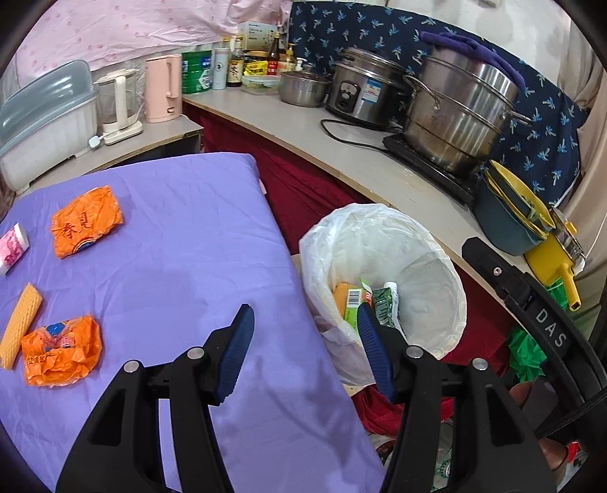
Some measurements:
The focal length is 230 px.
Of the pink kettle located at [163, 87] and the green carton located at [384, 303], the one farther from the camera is the pink kettle.
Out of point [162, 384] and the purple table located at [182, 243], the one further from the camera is the purple table located at [182, 243].
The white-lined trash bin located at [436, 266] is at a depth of 358 mm.
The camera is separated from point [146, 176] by 360 mm.
